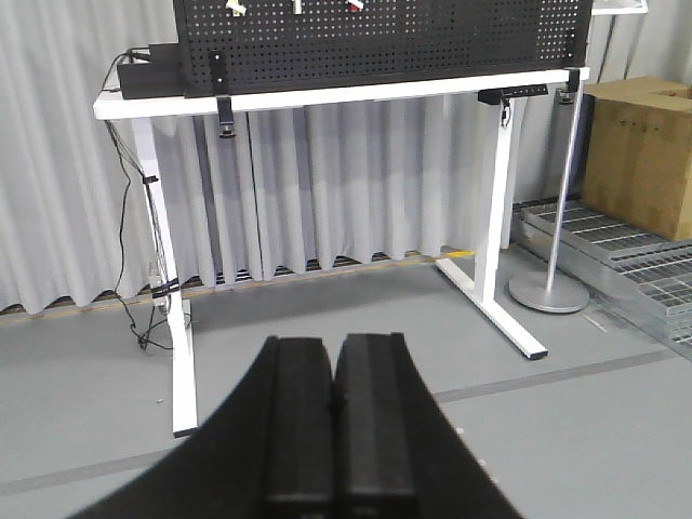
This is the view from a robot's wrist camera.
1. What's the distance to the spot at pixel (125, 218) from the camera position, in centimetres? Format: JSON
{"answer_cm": 192}
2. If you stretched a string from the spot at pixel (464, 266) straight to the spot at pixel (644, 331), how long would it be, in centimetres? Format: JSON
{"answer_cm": 69}
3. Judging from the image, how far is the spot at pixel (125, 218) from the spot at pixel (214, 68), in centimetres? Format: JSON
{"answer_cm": 99}
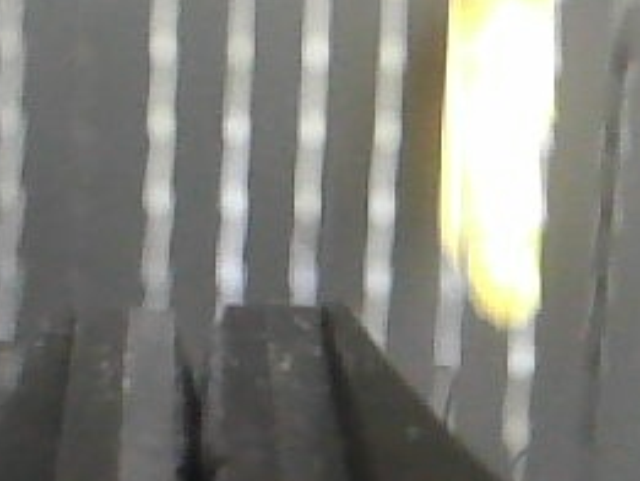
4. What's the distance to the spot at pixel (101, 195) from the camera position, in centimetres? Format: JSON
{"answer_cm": 25}
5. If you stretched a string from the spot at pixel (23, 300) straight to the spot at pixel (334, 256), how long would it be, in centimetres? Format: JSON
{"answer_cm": 7}
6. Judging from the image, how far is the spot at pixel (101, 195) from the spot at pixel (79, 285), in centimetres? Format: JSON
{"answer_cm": 2}
